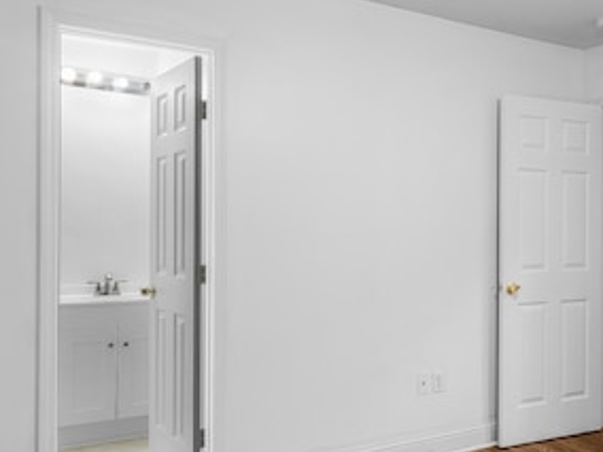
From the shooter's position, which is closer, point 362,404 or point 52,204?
point 52,204

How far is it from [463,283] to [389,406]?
84 centimetres

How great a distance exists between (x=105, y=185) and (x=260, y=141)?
1746 millimetres

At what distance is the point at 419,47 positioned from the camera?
378cm

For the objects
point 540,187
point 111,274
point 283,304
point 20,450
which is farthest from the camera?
point 111,274

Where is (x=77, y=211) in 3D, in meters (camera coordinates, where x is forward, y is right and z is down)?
(4.63, -1.43, -0.09)

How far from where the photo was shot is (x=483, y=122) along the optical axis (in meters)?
3.97

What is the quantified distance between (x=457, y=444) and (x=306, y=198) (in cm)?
170

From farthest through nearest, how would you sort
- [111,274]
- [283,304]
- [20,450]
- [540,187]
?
[111,274], [540,187], [283,304], [20,450]

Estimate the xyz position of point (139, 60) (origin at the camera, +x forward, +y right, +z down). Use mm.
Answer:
(4673, -1052, -1099)

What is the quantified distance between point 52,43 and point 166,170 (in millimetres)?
979

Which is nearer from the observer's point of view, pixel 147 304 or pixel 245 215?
pixel 245 215

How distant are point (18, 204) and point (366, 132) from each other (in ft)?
5.59

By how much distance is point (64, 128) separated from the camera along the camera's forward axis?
15.0 ft

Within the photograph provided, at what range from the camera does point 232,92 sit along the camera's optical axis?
3283 millimetres

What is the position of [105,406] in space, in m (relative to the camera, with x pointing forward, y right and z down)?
(4.34, -1.18, 1.11)

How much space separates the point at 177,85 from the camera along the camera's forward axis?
3.60 metres

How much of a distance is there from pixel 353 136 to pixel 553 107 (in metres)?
1.37

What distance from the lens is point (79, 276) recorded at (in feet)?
15.2

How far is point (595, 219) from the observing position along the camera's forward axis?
4172 mm

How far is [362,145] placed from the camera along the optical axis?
3.60 m

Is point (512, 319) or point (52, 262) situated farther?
point (512, 319)

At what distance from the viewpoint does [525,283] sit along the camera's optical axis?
3933 mm
